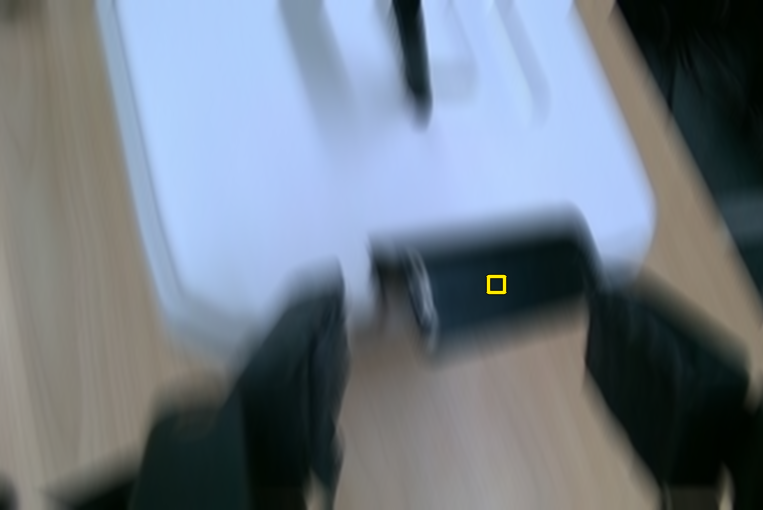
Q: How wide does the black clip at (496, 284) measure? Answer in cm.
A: 2.9 cm
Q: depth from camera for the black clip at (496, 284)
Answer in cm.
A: 14.1 cm
